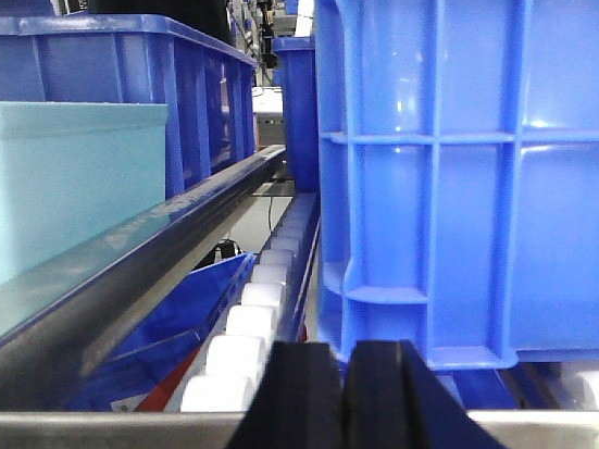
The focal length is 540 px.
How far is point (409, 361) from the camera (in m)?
0.10
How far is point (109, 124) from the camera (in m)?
0.38
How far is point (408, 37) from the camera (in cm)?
20.0
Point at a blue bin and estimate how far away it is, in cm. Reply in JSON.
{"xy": [294, 50], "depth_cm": 60.4}
